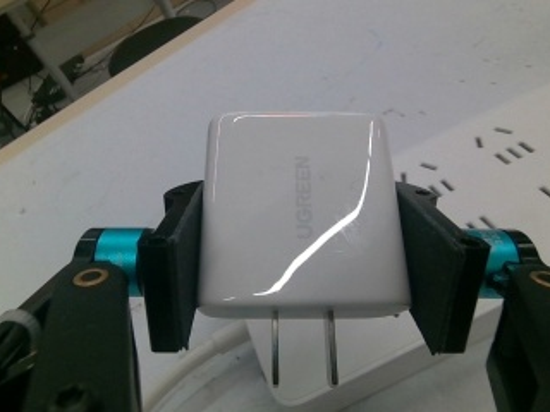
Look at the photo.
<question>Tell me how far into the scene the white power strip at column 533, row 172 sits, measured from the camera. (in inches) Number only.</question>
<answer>6.6</answer>
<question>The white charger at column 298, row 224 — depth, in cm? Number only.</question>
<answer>7.9</answer>
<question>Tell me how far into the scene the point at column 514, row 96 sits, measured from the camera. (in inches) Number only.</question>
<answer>9.5</answer>
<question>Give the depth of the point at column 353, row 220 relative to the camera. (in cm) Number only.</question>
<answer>7.9</answer>
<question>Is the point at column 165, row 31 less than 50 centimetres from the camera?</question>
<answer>No.</answer>
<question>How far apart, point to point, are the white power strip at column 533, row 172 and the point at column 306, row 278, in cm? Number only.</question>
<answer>14.5</answer>
